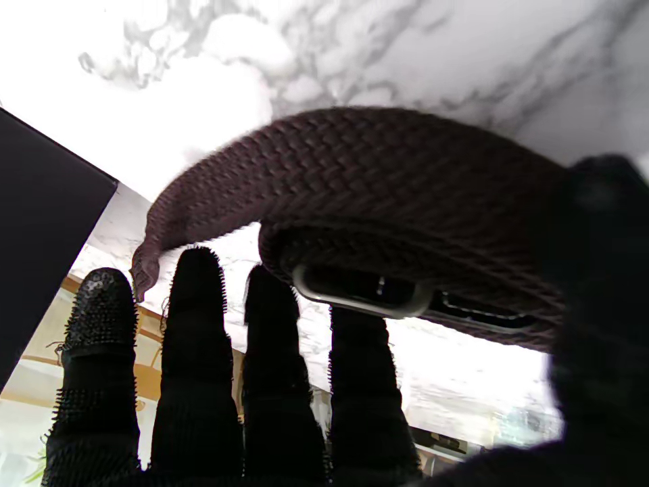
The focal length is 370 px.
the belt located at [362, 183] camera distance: 0.082 m
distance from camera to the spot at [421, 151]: 0.082 m
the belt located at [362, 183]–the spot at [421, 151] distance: 0.014 m
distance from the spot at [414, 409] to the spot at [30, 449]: 0.611 m
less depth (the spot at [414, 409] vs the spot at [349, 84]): the spot at [349, 84]
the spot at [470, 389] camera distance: 0.381 m
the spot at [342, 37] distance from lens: 0.083 m
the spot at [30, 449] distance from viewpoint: 0.487 m
